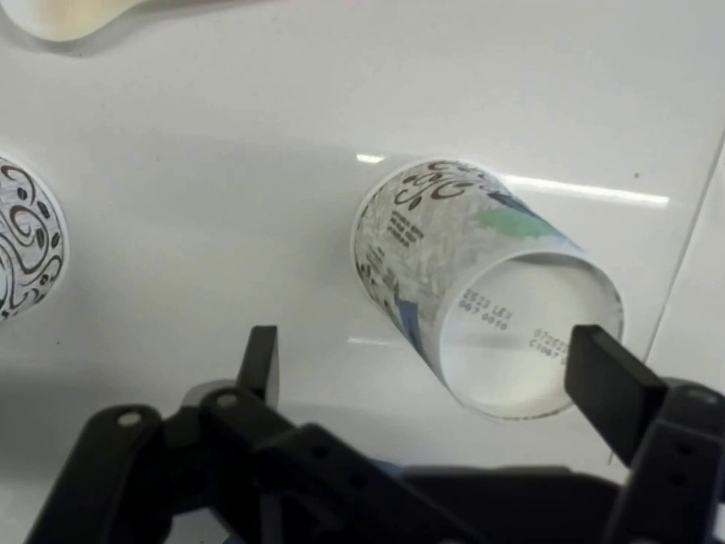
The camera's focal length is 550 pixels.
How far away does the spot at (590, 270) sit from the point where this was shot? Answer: 172 mm.
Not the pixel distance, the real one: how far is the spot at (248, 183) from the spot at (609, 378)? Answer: 179 mm.
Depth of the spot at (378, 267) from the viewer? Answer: 231 mm.
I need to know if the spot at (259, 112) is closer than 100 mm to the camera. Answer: No.
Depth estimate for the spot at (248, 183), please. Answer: 261 mm.
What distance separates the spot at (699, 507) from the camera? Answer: 81 mm.
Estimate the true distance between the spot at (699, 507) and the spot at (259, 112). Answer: 221 mm.
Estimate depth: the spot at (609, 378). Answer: 143 mm.
